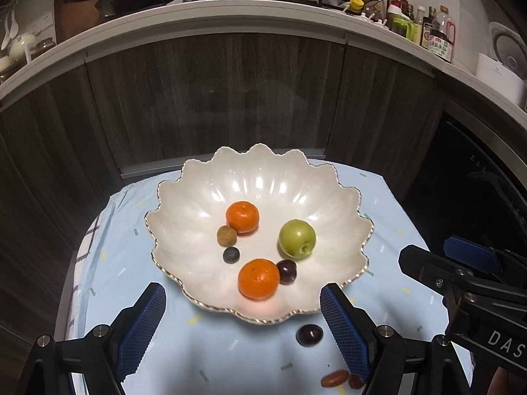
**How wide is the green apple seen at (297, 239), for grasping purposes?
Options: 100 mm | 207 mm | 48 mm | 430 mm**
48 mm

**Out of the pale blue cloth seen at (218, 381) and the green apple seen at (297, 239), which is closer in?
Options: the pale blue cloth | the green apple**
the pale blue cloth

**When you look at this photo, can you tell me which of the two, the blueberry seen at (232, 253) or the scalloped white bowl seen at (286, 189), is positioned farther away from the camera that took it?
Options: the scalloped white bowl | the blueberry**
the scalloped white bowl

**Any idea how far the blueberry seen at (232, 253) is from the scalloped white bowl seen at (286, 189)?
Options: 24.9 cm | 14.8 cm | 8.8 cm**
14.8 cm

